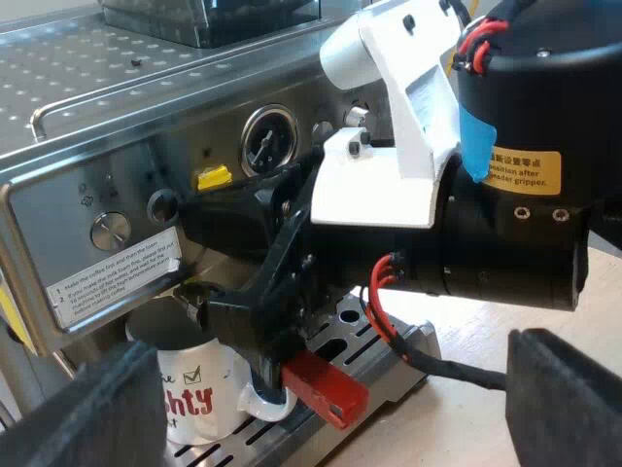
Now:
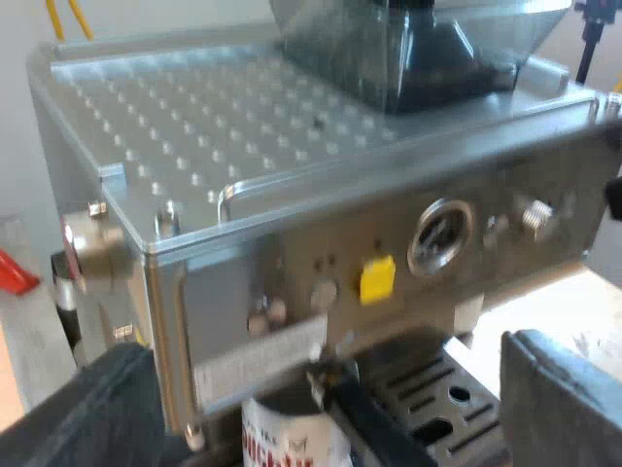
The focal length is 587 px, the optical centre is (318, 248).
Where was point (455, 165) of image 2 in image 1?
[262, 74]
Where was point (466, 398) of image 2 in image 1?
[356, 318]
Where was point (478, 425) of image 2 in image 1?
[369, 337]
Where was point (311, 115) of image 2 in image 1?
[129, 59]
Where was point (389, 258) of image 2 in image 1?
[222, 166]
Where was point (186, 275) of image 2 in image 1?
[11, 192]
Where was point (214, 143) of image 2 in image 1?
[34, 93]
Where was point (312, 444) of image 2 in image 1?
[205, 370]
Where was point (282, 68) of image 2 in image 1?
[103, 32]
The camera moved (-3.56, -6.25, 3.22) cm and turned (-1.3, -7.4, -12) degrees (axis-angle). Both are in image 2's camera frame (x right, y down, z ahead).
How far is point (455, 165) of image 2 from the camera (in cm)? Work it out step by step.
Match in image 1: (262, 74)
Lens distortion: small
Without the rotation = (262, 74) rotated by (1.3, 7.4, 12) degrees = (376, 60)
Shift in y = 60 − 165 = -105 px
Pixels from centre = 60 − 248 = -188 px
Depth = (focal length × move down − pixels from centre × move ahead) ÷ shift = (587 × (-6.25) − (-188) × 3.22) ÷ (-105) = (-3668.75 − (-605.36)) ÷ (-105) = -3063.39 ÷ (-105) = 29.2 cm
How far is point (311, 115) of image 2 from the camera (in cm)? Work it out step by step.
Match in image 1: (129, 59)
Lens distortion: small
Without the rotation = (129, 59) rotated by (1.3, 7.4, 12) degrees = (251, 23)
Shift in y = 23 − 115 = -92 px
Pixels from centre = 23 − 248 = -225 px
Depth = (focal length × move down − pixels from centre × move ahead) ÷ shift = (587 × (-6.25) − (-225) × 3.22) ÷ (-92) = (-3668.75 − (-724.5)) ÷ (-92) = -2944.25 ÷ (-92) = 32.0 cm
